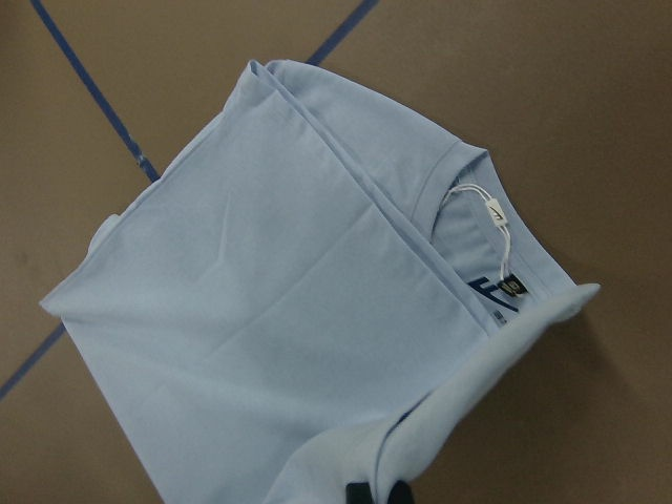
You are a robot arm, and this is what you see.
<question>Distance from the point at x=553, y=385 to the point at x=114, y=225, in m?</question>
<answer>0.383</answer>
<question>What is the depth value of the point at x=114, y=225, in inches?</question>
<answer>17.5</answer>
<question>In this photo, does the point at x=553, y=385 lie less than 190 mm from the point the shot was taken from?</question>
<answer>No.</answer>
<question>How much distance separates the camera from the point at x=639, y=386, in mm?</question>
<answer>295</answer>
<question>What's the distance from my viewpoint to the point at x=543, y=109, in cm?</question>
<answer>31.9</answer>
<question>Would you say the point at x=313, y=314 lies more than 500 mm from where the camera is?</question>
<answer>No.</answer>
